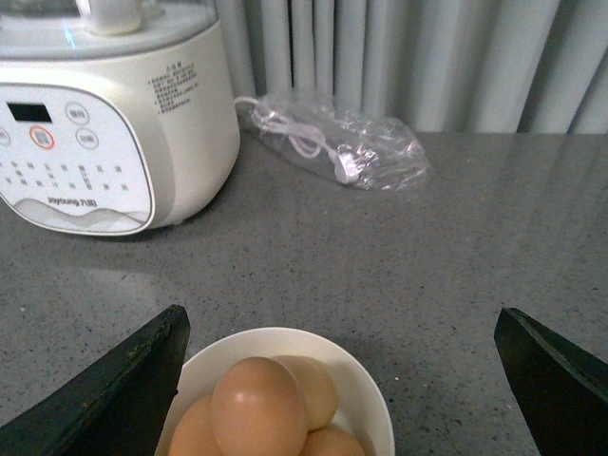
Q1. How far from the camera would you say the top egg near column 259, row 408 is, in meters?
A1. 0.151 meters

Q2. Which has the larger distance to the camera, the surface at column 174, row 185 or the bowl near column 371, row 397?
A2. The surface at column 174, row 185

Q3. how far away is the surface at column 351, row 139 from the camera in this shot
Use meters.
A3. 0.415 meters

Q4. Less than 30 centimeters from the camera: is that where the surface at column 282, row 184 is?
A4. No

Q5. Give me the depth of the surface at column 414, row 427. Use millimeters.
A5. 221 millimeters

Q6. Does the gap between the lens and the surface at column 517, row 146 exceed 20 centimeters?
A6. Yes

